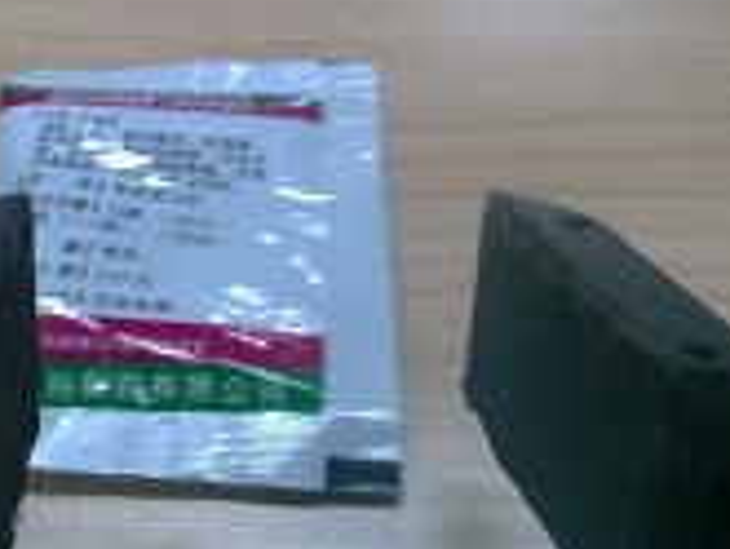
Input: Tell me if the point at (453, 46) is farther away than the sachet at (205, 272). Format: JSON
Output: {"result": true}
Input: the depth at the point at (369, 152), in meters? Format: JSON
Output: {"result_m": 0.17}
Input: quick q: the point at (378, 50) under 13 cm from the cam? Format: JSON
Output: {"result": false}
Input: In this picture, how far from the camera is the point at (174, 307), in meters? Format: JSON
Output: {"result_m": 0.15}
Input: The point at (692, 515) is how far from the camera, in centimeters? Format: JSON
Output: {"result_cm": 7}
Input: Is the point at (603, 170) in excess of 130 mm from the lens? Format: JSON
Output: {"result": true}
